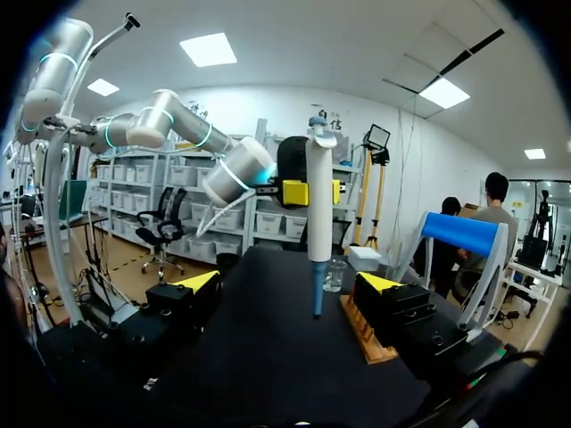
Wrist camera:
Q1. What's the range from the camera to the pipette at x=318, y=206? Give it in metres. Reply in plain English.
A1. The photo places the pipette at x=318, y=206 at a depth of 0.17 metres.

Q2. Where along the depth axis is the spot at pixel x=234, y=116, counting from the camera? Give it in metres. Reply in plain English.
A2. The spot at pixel x=234, y=116 is at a depth of 2.44 metres.

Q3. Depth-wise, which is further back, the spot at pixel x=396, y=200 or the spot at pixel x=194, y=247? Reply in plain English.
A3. Ranking the spot at pixel x=396, y=200 and the spot at pixel x=194, y=247 by depth, the farther comes out as the spot at pixel x=396, y=200.

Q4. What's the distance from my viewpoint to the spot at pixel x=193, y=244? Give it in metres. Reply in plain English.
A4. Relative to the camera, the spot at pixel x=193, y=244 sits at a depth of 2.00 metres.

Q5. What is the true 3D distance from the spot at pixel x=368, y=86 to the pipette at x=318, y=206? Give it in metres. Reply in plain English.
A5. The Euclidean distance from the spot at pixel x=368, y=86 to the pipette at x=318, y=206 measures 2.73 metres.

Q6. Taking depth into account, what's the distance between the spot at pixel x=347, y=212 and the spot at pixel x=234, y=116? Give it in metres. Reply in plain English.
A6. Between the spot at pixel x=347, y=212 and the spot at pixel x=234, y=116, the distance is 2.09 metres.

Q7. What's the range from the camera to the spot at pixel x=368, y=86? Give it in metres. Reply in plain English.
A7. In this image, the depth of the spot at pixel x=368, y=86 is roughly 2.03 metres.

